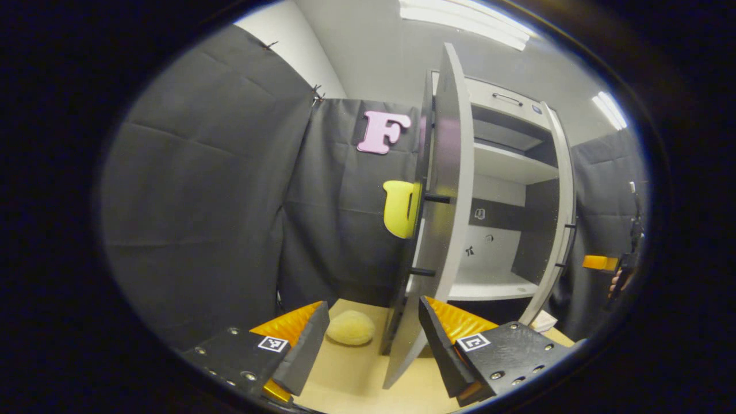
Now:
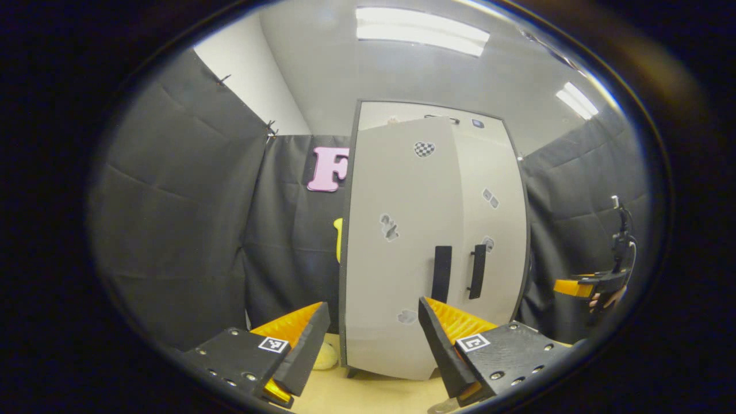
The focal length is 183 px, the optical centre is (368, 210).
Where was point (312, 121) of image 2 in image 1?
[351, 89]
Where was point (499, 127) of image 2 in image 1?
[554, 117]
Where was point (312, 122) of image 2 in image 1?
[351, 90]
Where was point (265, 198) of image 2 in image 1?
[312, 157]
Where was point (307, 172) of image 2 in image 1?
[357, 133]
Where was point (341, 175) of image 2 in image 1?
[393, 139]
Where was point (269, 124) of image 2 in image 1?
[315, 88]
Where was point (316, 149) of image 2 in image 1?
[367, 113]
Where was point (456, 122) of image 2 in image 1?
[520, 104]
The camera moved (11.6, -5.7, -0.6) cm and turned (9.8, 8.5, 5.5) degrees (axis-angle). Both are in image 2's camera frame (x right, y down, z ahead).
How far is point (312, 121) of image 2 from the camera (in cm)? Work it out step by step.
In image 1: (351, 89)
Lens distortion: too large to triangulate
Depth by eye: about 255.0 cm
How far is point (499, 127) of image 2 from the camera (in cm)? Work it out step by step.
In image 1: (554, 117)
Lens distortion: too large to triangulate
Depth by eye: about 48.3 cm
